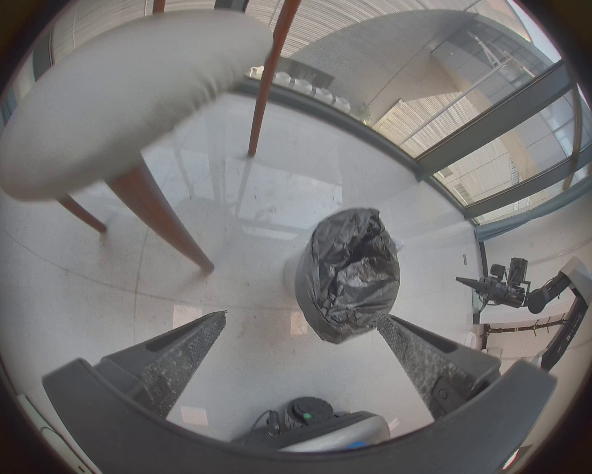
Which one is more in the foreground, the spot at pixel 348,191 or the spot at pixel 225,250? the spot at pixel 225,250
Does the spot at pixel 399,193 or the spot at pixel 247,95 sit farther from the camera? the spot at pixel 399,193
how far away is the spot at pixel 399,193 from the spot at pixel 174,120 approx. 121.5 cm
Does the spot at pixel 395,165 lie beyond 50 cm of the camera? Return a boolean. true
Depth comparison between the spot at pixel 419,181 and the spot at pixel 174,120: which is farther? the spot at pixel 419,181
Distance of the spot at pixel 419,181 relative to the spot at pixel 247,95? approx. 134.1 cm
